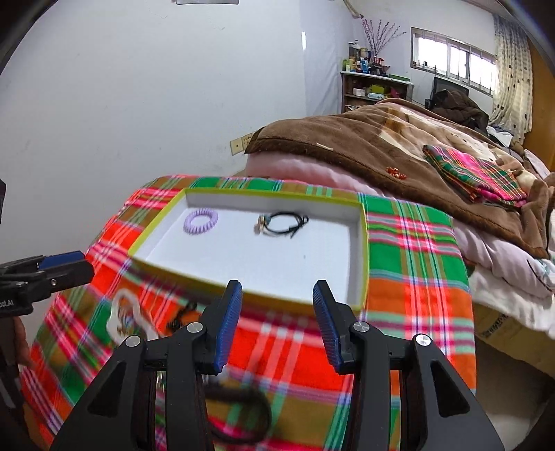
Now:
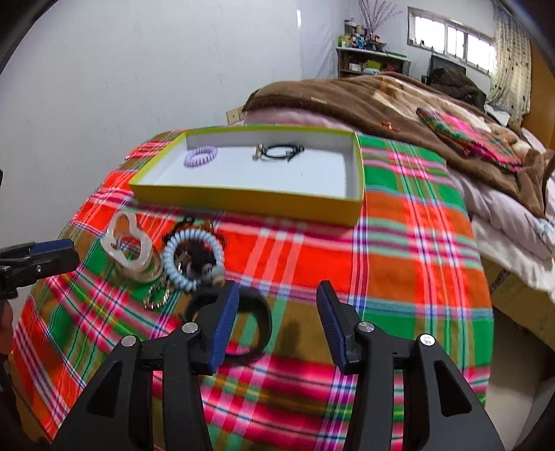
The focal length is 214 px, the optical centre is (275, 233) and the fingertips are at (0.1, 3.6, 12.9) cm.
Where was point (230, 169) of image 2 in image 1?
[231, 240]
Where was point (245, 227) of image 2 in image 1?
[248, 321]
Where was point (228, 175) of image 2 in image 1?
[229, 249]
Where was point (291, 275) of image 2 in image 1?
[290, 374]
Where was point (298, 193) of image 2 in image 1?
[298, 301]
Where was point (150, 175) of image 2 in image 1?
[149, 240]
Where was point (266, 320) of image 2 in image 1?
[266, 413]
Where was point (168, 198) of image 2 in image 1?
[169, 277]
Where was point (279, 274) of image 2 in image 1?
[279, 372]
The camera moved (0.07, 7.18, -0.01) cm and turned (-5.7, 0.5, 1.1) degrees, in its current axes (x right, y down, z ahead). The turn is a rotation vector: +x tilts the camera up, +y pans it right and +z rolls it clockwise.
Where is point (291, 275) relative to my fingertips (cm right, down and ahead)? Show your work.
In image 1: (290, 374)
Lens distortion: too large to triangulate
Depth ≈ 16.5 cm
Right of the camera = (x - centre x) * depth / focal length = (291 - 275) * 16.5 / 214 = 1.2 cm
Down from the camera = (y - centre y) * depth / focal length = (275 - 233) * 16.5 / 214 = 3.2 cm
Offset = (right, down, depth) - fingertips = (1.2, 3.2, 16.5) - (0.1, 3.6, 12.9) = (1.1, -0.4, 3.6) cm
Between the fingers? no
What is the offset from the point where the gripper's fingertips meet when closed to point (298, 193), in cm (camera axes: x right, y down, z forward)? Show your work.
In image 1: (298, 301)
Lens distortion: small
Without the rotation = (298, 301) rotated by (5.7, -0.5, -1.1) degrees = (297, 278)
Shift in y = 278 - 193 = 85 px
Pixels from centre = 278 - 233 = 45 px
Depth = (focal length * move down - pixels from centre * move ahead) / shift = (214 * 7.18 - 45 * (-0.01)) / 85 = (1536.52 - (-0.45)) / 85 = 1536.97 / 85 = 18.1 cm
Right of the camera = (x - centre x) * depth / focal length = (298 - 275) * 18.1 / 214 = 1.9 cm
Down from the camera = (y - centre y) * depth / focal length = (193 - 233) * 18.1 / 214 = -3.4 cm
Offset = (right, down, depth) - fingertips = (1.9, -3.4, 18.1) - (0.1, 3.6, 12.9) = (1.8, -7.0, 5.2) cm
Between the fingers? no
